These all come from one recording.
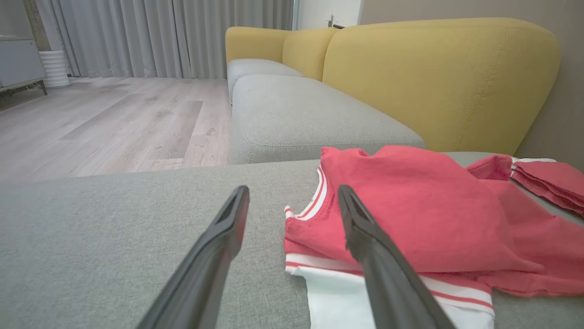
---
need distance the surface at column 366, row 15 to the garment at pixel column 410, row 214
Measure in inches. Around 71.2 in.
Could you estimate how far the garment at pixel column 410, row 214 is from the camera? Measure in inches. Around 7.5 in.
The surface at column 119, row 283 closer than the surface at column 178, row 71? Yes.
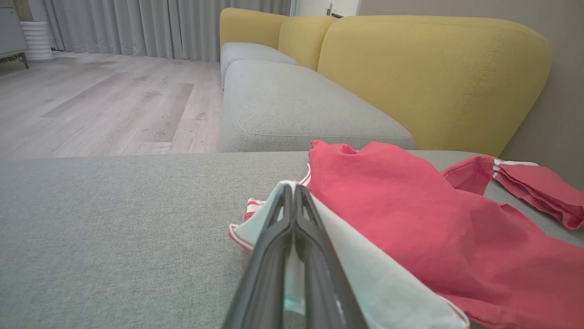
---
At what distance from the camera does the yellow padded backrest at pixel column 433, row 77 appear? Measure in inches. Around 26.7 in.
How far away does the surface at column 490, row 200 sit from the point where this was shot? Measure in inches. Around 7.5 in.
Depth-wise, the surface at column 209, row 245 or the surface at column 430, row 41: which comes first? The surface at column 209, row 245.
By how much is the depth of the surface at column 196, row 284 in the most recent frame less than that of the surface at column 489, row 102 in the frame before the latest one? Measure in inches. 16.6 in.
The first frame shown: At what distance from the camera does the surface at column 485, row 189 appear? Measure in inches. Around 7.5 in.
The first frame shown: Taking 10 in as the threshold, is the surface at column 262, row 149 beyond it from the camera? Yes.
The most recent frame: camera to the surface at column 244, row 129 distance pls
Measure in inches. Around 21.4 in.
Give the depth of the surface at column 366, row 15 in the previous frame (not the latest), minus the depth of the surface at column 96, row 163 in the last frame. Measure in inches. 48.4 in.
